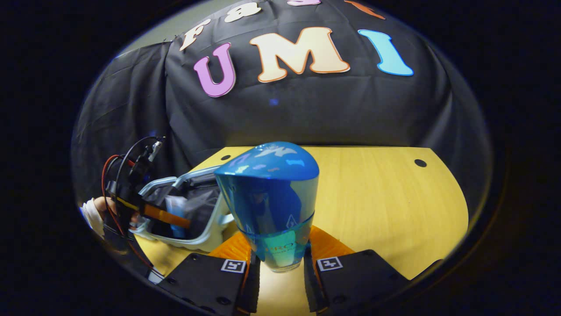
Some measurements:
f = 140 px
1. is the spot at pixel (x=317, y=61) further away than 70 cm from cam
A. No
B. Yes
A
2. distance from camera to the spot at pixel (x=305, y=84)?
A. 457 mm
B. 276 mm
A
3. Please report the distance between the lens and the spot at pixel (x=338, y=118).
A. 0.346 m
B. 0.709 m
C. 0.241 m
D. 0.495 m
D
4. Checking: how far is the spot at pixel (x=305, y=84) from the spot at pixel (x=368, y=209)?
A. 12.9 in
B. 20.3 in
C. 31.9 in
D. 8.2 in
B
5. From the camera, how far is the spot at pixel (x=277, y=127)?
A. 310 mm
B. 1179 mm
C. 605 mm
C
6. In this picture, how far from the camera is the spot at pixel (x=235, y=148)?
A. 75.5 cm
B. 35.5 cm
A
